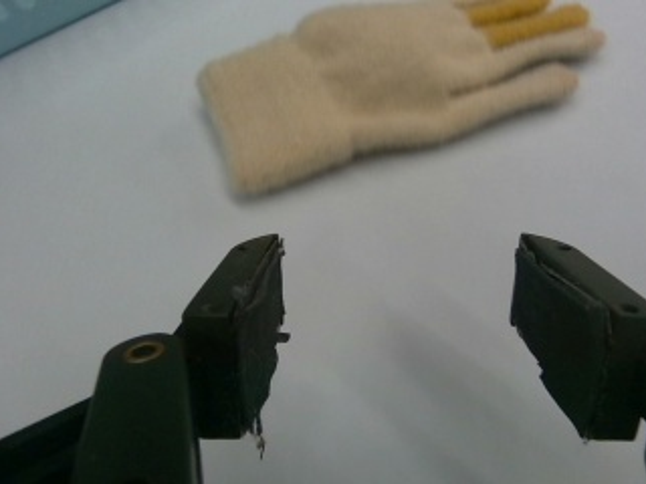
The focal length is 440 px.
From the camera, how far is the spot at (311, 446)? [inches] 5.2 inches.
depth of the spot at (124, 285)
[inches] 6.8 inches.
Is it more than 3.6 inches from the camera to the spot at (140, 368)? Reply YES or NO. NO.
